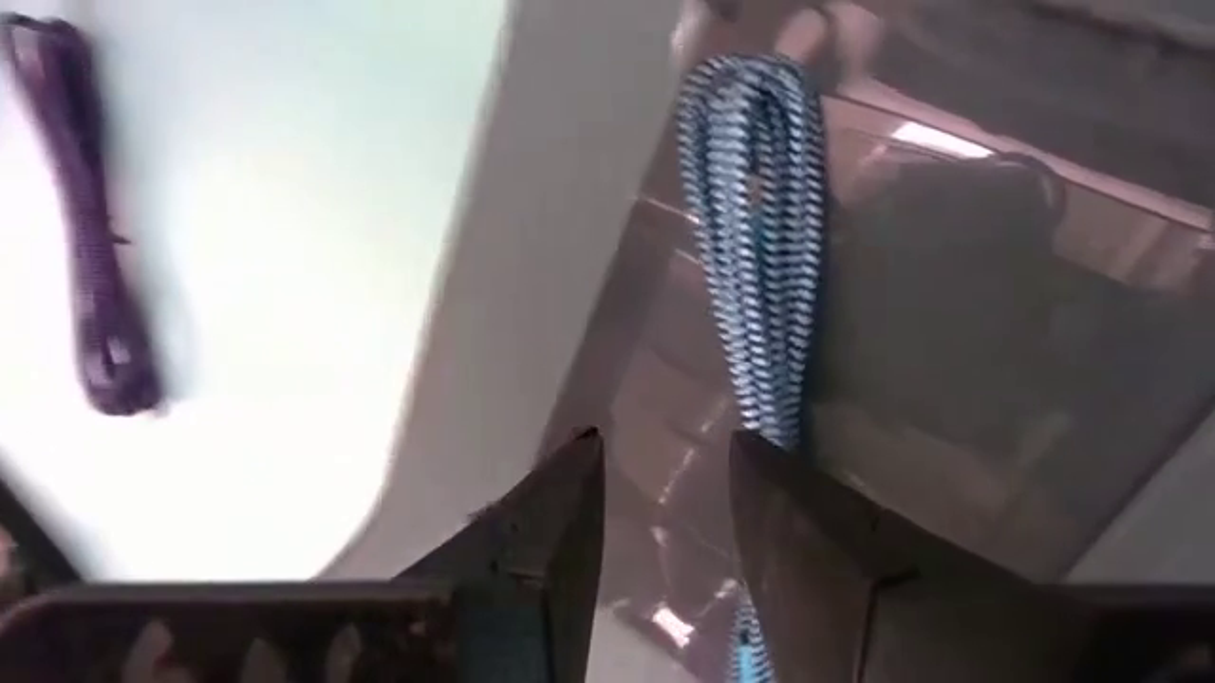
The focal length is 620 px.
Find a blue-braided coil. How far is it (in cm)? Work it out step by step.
Pixel: (752, 141)
Opposite edges: (701, 255), (822, 249)
Span in the image = √((822 − 701)² + (255 − 249)²) = 121 px
Physical span ≈ 2.6 cm
Depth = focal length × physical span / span in the image = 620 × 2.6 / 121 = 13.3 cm
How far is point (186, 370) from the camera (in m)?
0.284
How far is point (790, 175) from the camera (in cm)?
12.8
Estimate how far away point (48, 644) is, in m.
0.035
